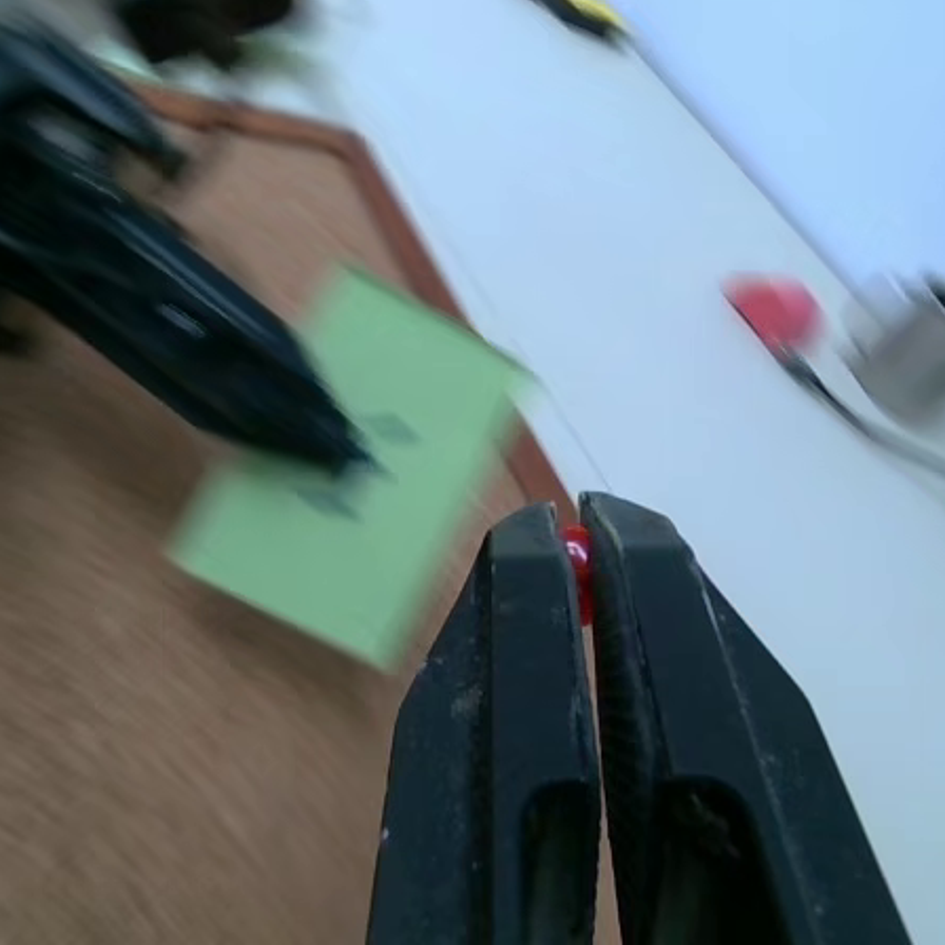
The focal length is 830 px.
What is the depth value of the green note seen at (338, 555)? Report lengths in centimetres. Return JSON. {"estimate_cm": 16.9}
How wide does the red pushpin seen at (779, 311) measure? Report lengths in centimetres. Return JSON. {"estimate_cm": 5.5}
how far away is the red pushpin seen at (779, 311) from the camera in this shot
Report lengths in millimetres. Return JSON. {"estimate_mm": 520}
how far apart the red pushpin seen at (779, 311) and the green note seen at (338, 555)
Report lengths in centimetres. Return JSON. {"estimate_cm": 42.3}
